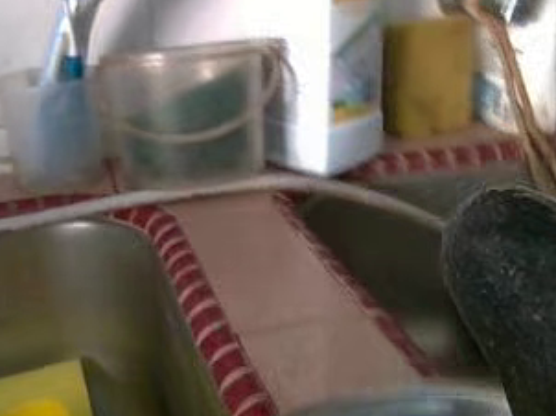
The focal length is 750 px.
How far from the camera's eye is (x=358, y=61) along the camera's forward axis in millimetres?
509

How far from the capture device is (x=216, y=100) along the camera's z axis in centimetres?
46.4

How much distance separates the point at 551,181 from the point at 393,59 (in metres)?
0.15

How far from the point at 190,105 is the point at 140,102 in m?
0.03

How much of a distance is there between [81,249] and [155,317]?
7.7 cm

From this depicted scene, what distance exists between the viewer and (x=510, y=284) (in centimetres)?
9.2

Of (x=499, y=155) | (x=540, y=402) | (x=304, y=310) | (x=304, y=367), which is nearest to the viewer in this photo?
(x=540, y=402)

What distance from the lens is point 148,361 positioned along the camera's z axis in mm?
477

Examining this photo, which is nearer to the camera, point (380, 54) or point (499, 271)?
point (499, 271)

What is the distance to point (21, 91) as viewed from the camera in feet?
1.56

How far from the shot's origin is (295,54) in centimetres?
49.9

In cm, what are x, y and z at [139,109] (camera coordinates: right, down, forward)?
(-8.7, -6.2, 45.7)

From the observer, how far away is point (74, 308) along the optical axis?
0.50 metres

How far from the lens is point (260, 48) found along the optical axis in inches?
18.95

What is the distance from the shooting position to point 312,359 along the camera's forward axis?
1.058 feet

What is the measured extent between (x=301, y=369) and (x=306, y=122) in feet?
0.76

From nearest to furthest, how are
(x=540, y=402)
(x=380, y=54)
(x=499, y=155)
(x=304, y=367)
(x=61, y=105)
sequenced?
(x=540, y=402), (x=304, y=367), (x=61, y=105), (x=380, y=54), (x=499, y=155)

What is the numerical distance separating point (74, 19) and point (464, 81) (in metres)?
0.32

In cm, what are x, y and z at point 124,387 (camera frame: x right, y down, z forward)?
(-10.5, 12.2, 50.5)

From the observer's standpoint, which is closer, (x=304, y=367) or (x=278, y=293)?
(x=304, y=367)

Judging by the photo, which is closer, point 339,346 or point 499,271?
point 499,271

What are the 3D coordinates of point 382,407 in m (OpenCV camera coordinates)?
(0.031, 0.061, 0.241)
